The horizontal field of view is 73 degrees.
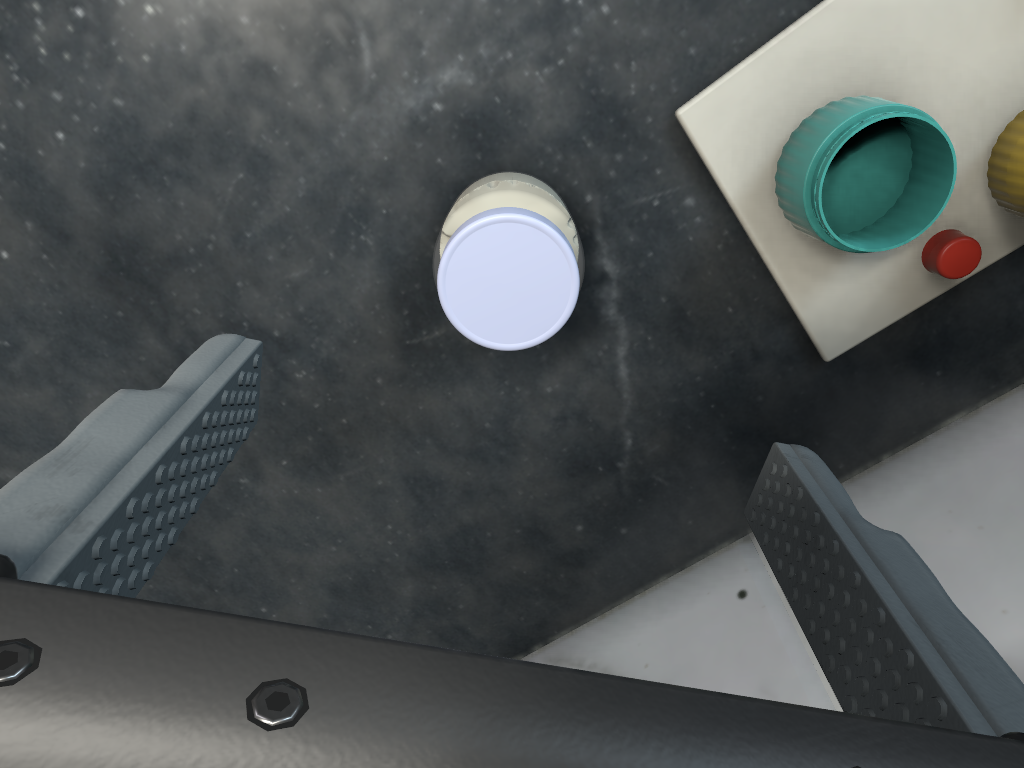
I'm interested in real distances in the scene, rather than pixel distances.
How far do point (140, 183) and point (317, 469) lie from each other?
22.4 cm

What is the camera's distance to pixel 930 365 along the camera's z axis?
18.97 inches

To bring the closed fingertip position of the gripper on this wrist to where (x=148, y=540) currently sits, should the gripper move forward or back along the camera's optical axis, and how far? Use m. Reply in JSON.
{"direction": "back", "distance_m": 0.050}

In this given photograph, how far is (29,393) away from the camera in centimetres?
49.1

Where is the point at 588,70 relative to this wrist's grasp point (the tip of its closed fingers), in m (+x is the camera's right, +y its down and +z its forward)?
(0.043, -0.192, 0.250)

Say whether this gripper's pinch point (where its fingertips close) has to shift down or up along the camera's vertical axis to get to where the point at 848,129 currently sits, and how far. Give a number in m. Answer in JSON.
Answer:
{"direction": "up", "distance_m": 0.145}

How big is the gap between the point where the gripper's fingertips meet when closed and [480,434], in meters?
0.355

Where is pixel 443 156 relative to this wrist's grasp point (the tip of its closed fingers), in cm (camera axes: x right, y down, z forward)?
(-4.3, -14.9, 27.0)

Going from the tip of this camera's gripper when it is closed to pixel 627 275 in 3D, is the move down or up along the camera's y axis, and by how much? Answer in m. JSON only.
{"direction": "up", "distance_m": 0.081}

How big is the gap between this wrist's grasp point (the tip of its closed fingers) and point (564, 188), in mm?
310

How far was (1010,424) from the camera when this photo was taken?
470 millimetres

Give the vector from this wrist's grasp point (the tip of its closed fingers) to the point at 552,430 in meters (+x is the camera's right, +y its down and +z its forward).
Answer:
(0.028, 0.023, 0.352)

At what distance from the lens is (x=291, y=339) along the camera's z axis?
18.66 inches

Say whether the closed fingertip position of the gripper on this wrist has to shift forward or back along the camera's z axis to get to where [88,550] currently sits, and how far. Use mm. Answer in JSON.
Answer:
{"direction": "back", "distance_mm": 68}

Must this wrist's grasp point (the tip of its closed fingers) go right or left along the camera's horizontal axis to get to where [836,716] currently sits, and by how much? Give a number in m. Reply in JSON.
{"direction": "right", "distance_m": 0.030}

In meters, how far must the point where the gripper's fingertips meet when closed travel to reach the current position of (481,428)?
0.352

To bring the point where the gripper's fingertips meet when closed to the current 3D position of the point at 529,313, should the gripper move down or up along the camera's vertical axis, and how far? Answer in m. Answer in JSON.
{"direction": "up", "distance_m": 0.046}

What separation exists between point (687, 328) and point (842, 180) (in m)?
0.128

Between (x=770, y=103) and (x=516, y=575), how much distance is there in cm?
38.4

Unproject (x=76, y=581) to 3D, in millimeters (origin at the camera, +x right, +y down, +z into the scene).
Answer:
(-52, 23, 83)
